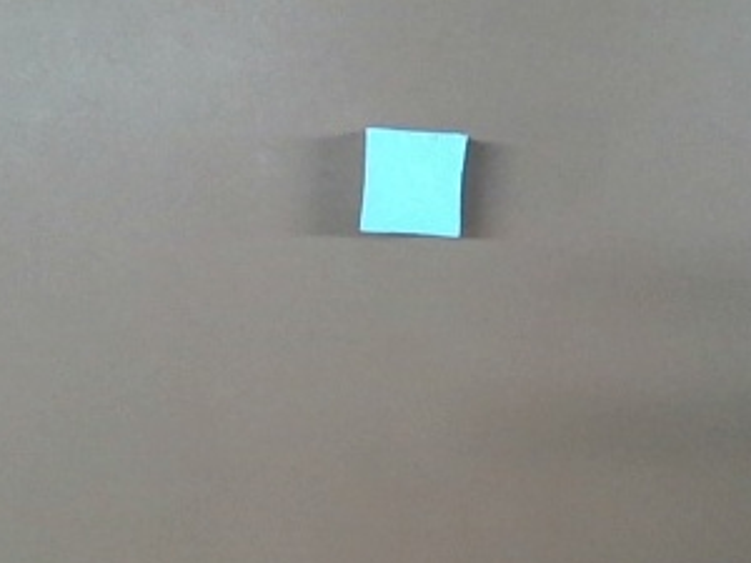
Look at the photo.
Input: depth from camera for the light blue block near (x=411, y=166)
A rough figure will do. Write numbers in words.
Output: five hundred sixty-one millimetres
Input: I'm curious how wide the light blue block near (x=411, y=166) is. A rough figure will do. Write numbers in words.
Output: fifty-five millimetres
